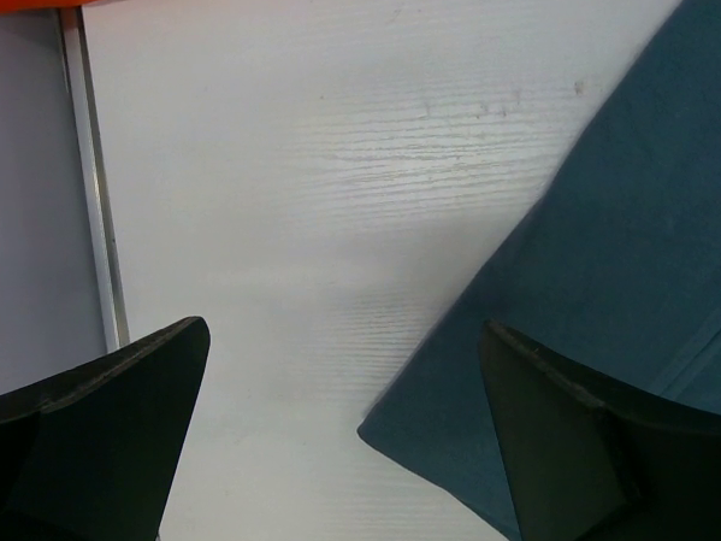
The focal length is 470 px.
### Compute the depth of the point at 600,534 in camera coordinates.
7.6 cm.

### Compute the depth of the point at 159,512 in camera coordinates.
11.6 cm.

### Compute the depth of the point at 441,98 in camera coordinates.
24.8 cm.

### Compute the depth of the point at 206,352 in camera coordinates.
15.2 cm.

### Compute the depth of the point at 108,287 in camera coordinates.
31.3 cm.

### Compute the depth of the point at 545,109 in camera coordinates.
23.9 cm.

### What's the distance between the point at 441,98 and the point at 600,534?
21.8 cm.

